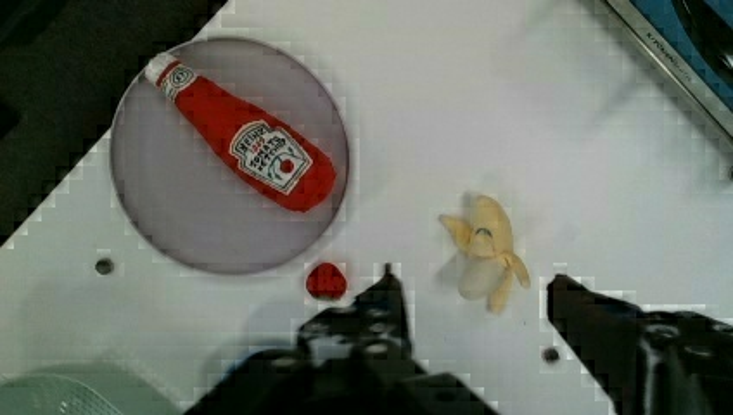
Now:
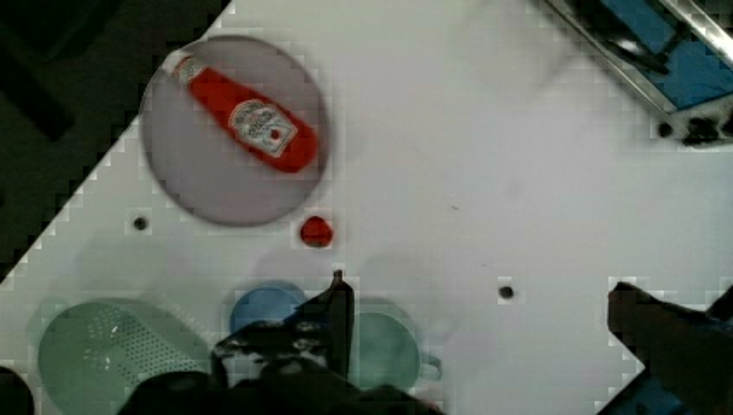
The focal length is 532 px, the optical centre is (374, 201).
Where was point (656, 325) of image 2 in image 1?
on the gripper
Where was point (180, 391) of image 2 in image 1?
on the gripper
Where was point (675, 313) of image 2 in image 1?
on the gripper
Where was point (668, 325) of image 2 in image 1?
on the gripper
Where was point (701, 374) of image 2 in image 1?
on the gripper
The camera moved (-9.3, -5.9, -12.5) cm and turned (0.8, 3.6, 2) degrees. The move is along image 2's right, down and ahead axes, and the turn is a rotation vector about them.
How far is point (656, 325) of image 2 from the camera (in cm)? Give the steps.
In image 1: it moves with the camera, so can't triangulate
Estimated depth ≈ 14.1 cm
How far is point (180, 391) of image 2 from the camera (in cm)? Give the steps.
In image 1: it moves with the camera, so can't triangulate
Estimated depth ≈ 9.1 cm
